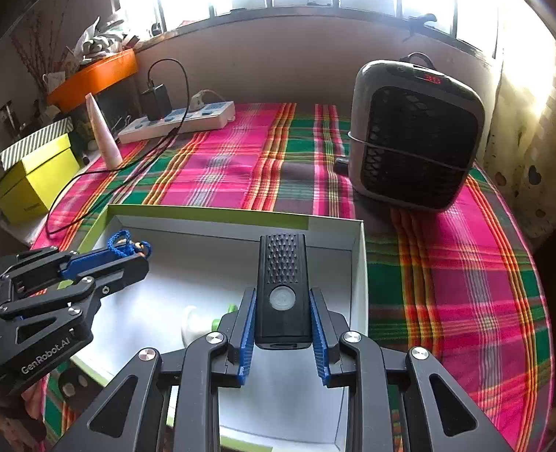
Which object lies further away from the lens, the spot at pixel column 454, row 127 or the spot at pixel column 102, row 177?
the spot at pixel column 102, row 177
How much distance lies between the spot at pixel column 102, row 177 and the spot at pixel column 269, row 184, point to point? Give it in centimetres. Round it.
30 centimetres
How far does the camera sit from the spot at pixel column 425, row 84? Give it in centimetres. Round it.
11 centimetres
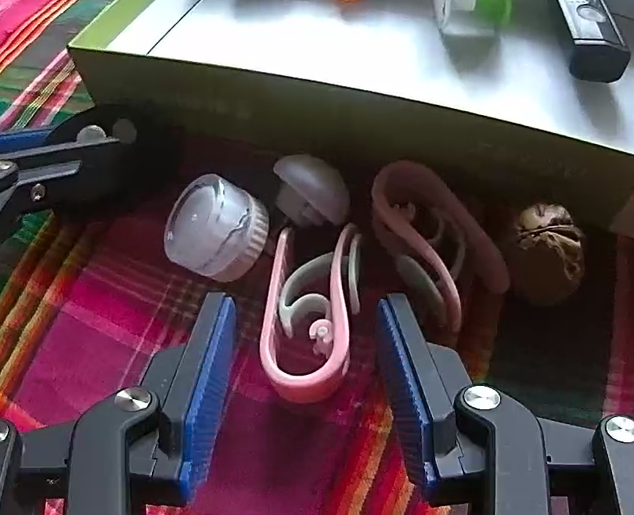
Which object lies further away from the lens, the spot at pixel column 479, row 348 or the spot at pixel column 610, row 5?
the spot at pixel column 610, row 5
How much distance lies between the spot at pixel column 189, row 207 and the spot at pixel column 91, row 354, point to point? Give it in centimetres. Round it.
6 centimetres
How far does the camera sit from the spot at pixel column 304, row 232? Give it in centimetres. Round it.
14 centimetres
